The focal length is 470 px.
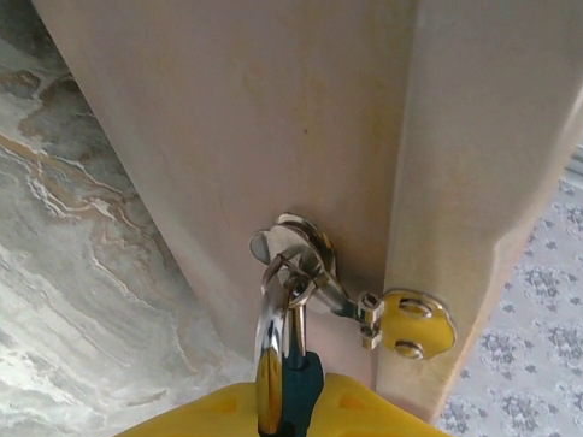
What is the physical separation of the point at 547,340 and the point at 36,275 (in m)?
0.683

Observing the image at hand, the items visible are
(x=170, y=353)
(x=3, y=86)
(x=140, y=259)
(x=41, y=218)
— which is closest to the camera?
(x=3, y=86)

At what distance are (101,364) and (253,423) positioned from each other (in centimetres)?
13.5

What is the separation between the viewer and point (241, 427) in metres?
0.070

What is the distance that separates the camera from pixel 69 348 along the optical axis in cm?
16.5

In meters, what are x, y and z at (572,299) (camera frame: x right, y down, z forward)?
(0.390, 0.112, 0.670)

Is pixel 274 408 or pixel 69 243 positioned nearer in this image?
pixel 274 408

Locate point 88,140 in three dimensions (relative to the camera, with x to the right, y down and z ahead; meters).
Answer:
(-0.058, -0.022, 0.132)

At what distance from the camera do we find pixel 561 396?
61.9 centimetres

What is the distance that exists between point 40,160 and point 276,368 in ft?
0.291

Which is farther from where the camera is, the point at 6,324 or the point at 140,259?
the point at 140,259

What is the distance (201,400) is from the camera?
0.081m

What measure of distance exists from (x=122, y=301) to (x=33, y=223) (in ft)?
0.182

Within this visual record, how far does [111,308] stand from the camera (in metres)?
0.173

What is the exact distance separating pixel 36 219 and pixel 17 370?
0.057 metres

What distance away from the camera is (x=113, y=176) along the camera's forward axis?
14.5 centimetres

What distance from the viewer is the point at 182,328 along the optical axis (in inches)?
8.61

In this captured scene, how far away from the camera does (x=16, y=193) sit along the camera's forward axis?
12.2 centimetres

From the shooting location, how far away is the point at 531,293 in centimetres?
68.6

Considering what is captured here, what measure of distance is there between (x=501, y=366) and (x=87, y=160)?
0.657 metres

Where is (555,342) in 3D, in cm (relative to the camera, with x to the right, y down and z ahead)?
(35.7, 16.8, 65.0)

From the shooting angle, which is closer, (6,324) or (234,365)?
(6,324)

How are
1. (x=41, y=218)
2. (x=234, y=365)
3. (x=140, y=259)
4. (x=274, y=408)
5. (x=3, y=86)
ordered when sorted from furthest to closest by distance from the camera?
(x=234, y=365)
(x=140, y=259)
(x=41, y=218)
(x=3, y=86)
(x=274, y=408)
